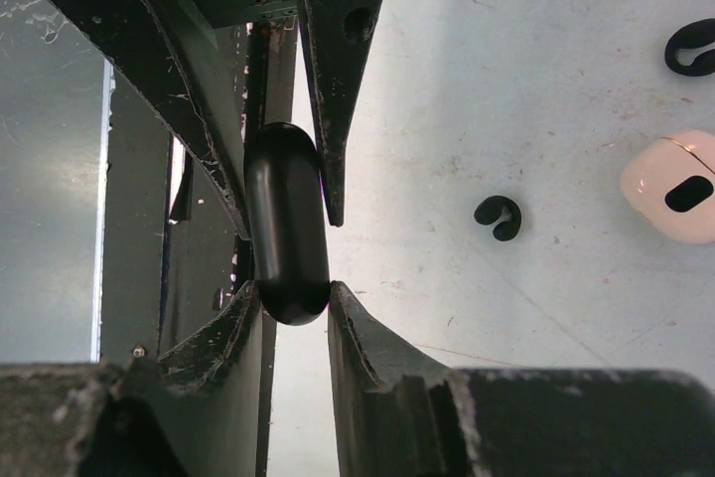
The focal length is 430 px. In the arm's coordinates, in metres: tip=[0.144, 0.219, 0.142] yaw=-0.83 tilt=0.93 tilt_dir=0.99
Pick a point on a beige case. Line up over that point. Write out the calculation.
Beige case: at (663, 184)
Going straight down, the gripper lands at: (295, 290)
Gap right in the picture ≈ 0.151 m
Gap up in the picture ≈ 0.044 m
Picture right, in the arm's axes = (cos(yaw), sin(yaw)) = (cos(-0.83), sin(-0.83)) = (0.675, -0.738)
Picture up, in the arm's axes = (-sin(yaw), cos(yaw)) = (0.738, 0.675)
Move = gap right × picture right + gap up × picture up = 0.151 × (0.675, -0.738) + 0.044 × (0.738, 0.675) = (0.134, -0.082) m
Target = tip + move = (0.144, 0.219) + (0.134, -0.082) = (0.278, 0.137) m
Distance to move = √(0.134² + (-0.082)²) = 0.157 m
Lined up before the move (within 0.02 m)? 0.157 ≥ 0.02, so no
